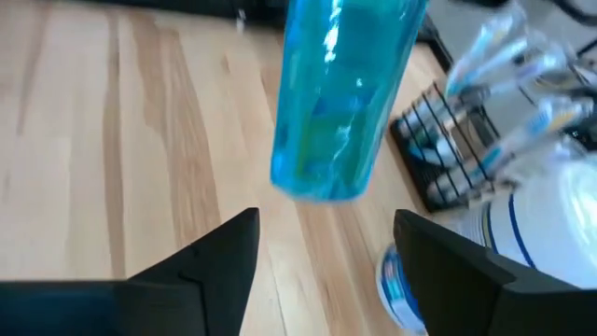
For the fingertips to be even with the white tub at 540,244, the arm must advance six centimetres.
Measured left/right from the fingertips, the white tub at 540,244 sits fourteen centimetres right.
